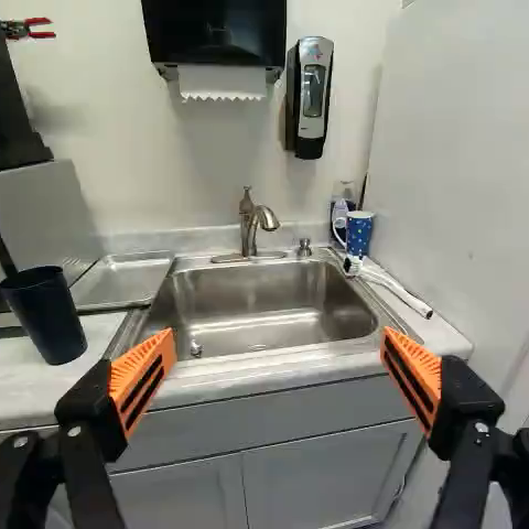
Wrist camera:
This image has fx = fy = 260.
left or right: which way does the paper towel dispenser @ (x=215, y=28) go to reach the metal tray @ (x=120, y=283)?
left
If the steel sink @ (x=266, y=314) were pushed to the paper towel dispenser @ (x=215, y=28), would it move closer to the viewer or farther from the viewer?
closer
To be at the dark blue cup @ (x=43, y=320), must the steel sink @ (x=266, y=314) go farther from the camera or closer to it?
closer
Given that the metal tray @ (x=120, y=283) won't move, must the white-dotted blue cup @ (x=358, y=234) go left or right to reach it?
left
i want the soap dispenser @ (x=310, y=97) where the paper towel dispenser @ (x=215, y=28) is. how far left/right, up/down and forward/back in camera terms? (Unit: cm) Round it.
left by 21, up by 1, back by 18
